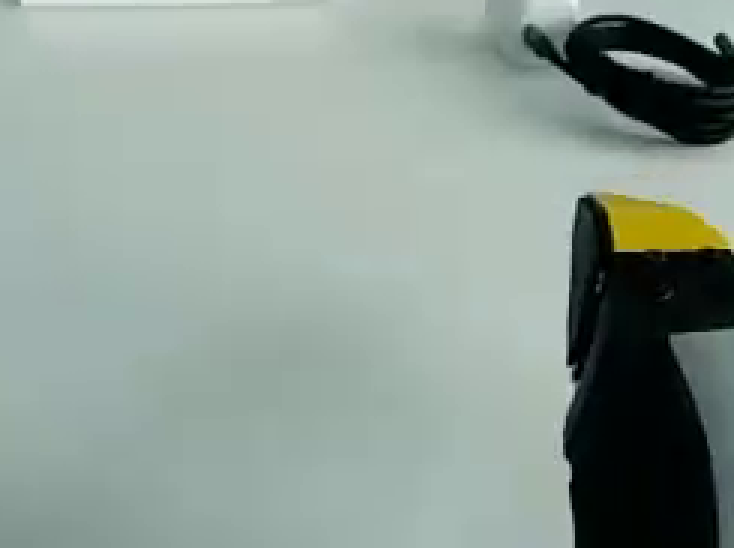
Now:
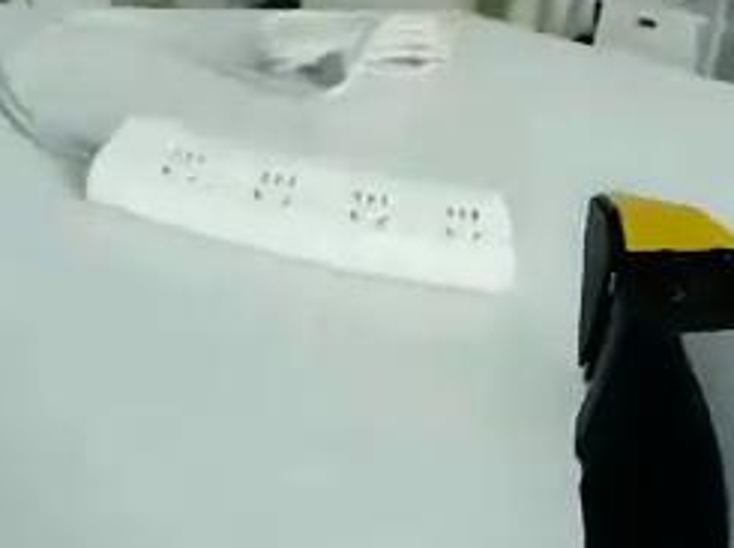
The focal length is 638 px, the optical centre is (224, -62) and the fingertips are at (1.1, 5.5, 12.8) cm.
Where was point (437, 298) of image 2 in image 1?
[297, 12]
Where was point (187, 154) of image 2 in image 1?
out of view
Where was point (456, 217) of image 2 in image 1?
out of view
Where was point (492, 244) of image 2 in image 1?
out of view
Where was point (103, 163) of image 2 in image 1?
out of view
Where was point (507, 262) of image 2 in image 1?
out of view
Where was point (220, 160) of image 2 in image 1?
out of view
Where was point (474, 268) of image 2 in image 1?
out of view
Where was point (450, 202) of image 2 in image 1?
out of view
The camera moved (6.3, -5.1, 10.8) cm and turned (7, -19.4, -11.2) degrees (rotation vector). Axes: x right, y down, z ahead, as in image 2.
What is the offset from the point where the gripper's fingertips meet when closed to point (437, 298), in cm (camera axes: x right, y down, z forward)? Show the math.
In image 1: (297, 12)
Lens distortion: too large to triangulate
Depth: about 24.7 cm
Right of the camera: about 9.8 cm
Down from the camera: about 16.5 cm
From the fingertips = (right, down, depth) - fingertips = (9.8, 16.5, 24.7) - (1.1, 5.5, 12.8) = (8.7, 11.0, 11.9) cm
Between the fingers? no
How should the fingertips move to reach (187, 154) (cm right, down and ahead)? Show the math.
In image 1: out of view, so can't triangulate
Depth: about 30.1 cm
Right of the camera: about -1.8 cm
Down from the camera: about 10.6 cm
From the fingertips = (right, down, depth) - fingertips = (-1.8, 10.6, 30.1) - (1.1, 5.5, 12.8) = (-2.9, 5.1, 17.3) cm
Between the fingers? no
